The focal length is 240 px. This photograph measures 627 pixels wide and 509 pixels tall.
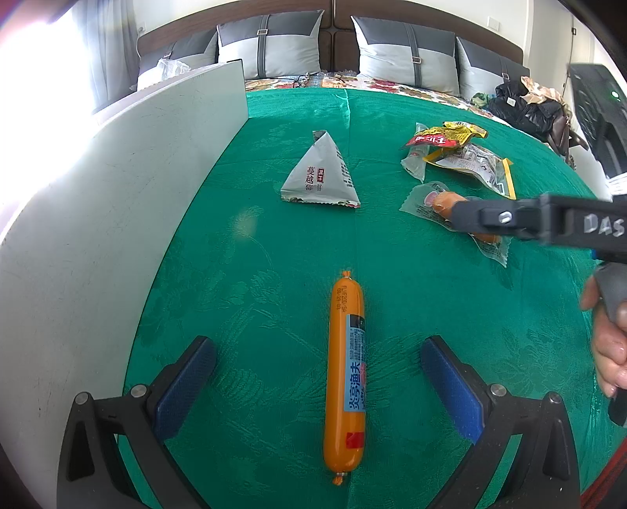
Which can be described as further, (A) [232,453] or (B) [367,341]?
(B) [367,341]

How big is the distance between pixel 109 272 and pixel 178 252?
0.197ft

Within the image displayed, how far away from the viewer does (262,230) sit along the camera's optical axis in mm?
160

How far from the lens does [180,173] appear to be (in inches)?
6.25

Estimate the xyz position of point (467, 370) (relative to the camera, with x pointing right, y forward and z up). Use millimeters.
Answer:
(58, 74, -39)

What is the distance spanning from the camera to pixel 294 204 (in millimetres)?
176

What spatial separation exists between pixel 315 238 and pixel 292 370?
0.274ft

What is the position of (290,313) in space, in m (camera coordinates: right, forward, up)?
(-0.013, 0.124, -0.023)

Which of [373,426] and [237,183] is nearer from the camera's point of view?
[373,426]

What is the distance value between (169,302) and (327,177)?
0.13 metres

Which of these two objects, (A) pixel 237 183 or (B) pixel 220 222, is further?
(A) pixel 237 183

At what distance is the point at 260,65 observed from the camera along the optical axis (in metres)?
0.84

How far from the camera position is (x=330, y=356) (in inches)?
3.89

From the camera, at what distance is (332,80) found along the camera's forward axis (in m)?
0.80

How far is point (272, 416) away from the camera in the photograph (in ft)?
0.30

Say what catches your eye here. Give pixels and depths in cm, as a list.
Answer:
- green cloth [274, 243]: 15.2 cm
- white triangular packet [321, 176]: 15.9 cm
- long orange sausage stick [345, 376]: 9.0 cm
- white board [117, 219]: 9.6 cm

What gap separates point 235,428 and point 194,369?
1.33 inches

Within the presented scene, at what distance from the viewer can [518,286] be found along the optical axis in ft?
0.42
